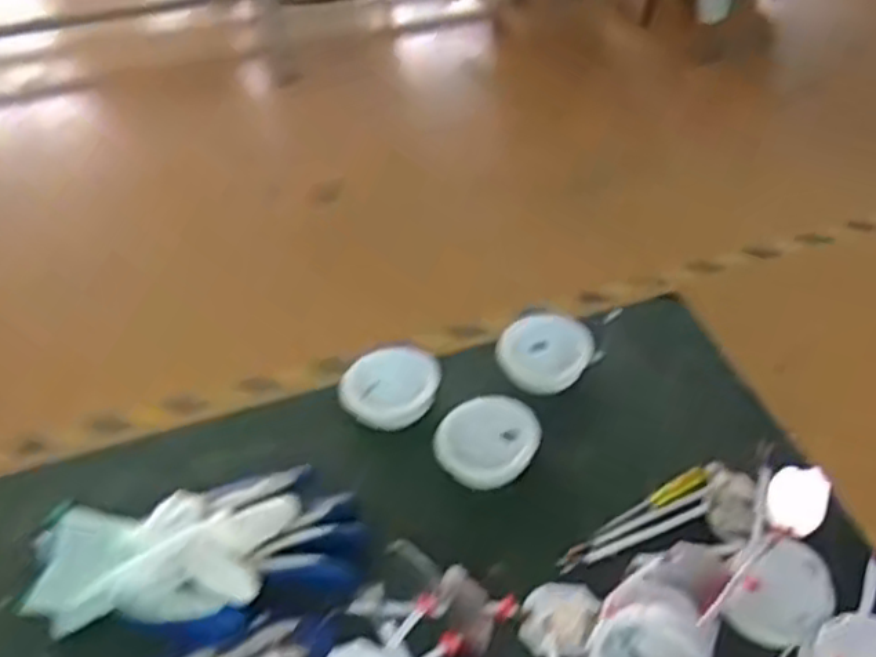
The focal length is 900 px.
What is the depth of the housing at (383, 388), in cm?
71.2
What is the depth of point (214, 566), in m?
0.574
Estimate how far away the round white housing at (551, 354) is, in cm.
73.7
